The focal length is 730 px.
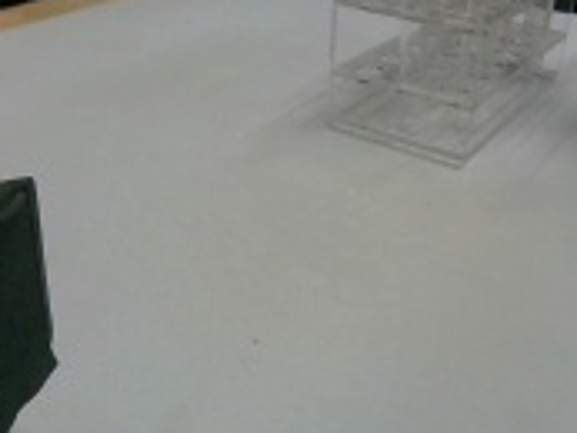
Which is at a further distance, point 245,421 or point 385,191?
point 385,191

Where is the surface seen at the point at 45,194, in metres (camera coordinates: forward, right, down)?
(0.323, -0.106, -0.010)

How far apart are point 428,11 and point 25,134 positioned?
0.691 ft

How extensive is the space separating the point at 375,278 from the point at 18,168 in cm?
17.9

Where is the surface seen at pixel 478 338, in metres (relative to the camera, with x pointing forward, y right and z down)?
(0.248, 0.066, 0.042)

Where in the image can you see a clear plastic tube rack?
(451,64)

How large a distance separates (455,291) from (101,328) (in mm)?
126

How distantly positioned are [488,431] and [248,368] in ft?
0.250

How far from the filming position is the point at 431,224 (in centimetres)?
30.8

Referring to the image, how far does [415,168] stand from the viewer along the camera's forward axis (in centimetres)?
35.3

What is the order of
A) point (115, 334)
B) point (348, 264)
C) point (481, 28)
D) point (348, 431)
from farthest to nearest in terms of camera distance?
point (481, 28)
point (348, 264)
point (115, 334)
point (348, 431)

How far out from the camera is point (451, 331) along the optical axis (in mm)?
250

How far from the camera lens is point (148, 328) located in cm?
25.0

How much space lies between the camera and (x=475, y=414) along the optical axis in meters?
0.218

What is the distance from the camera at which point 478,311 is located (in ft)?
0.850

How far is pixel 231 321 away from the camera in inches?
9.96

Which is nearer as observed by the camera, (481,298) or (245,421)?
(245,421)

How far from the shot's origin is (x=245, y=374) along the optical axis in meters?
0.231
